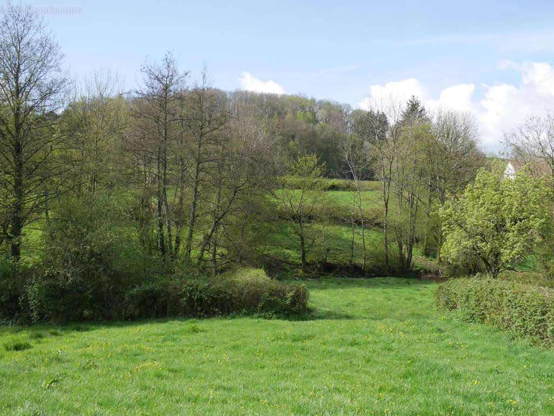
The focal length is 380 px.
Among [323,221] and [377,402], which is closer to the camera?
[377,402]

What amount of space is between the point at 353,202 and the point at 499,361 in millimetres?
30741

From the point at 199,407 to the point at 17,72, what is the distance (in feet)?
65.4

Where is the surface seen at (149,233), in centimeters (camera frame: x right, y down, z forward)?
(-773, 152, 2276)

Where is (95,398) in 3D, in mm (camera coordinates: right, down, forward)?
(-2817, 2959, 5848)

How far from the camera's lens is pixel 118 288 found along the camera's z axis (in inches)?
654

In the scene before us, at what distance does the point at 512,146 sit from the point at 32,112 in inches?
1398

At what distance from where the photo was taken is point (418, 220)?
113 feet

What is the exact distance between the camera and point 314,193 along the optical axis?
111 feet

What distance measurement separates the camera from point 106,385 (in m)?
6.89

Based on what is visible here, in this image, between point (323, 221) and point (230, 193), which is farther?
point (323, 221)

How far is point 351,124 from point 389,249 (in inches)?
1809

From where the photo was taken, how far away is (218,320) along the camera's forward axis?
1530 cm

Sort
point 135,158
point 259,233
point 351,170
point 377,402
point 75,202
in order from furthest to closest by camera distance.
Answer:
point 351,170
point 259,233
point 135,158
point 75,202
point 377,402

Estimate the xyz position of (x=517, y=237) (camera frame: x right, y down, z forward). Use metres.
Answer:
(11.64, 1.45, 18.35)

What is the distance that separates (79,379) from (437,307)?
1408cm

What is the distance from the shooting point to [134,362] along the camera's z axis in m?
9.31

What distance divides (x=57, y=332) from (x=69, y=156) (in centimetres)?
1132

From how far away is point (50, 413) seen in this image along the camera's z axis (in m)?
4.72

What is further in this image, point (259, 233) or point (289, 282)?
point (259, 233)

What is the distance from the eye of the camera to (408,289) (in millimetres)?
26860

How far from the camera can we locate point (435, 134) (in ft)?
116

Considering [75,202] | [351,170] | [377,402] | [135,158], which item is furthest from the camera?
[351,170]
